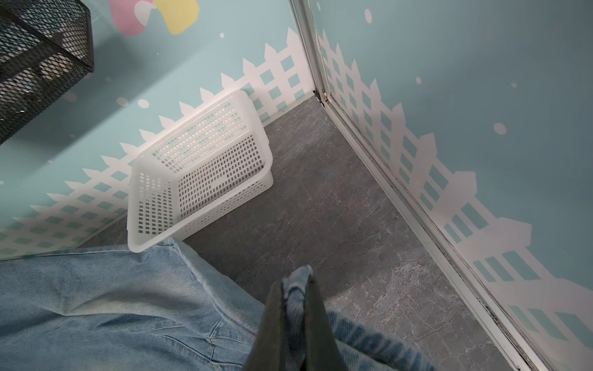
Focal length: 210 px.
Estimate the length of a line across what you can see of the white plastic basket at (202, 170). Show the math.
Real span ≈ 35.0 cm
Opposite edges: (127, 213), (264, 131)
Apparent span = √((264 - 127)² + (213 - 131)²) = 160 px
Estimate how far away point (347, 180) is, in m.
0.445
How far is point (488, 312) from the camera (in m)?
0.304
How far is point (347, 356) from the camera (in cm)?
9.4
